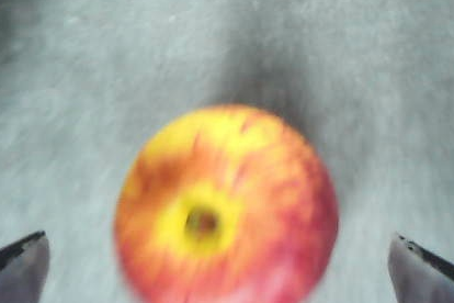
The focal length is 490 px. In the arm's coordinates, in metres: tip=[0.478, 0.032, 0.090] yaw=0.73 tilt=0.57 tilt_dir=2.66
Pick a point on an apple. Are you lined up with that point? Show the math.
Apple: at (227, 220)
Going straight down, the gripper lands at: (235, 244)
Error right in the image ≈ -0.002 m
Error up in the image ≈ 0.007 m
Image right, in the arm's axes = (cos(yaw), sin(yaw)) = (cos(0.73), sin(0.73)) = (0.745, 0.667)
Image up, in the arm's axes = (-sin(yaw), cos(yaw)) = (-0.667, 0.745)
Move = error right · image right + error up · image up = -0.002 · (0.745, 0.667) + 0.007 · (-0.667, 0.745) = (-0.006, 0.004) m
New position = tip + move = (0.478, 0.032) + (-0.006, 0.004) = (0.472, 0.036) m
Length of the move = √((-0.006)² + 0.004²) = 0.007 m
Lined up (within 0.02 m)? 0.007 < 0.02, so yes
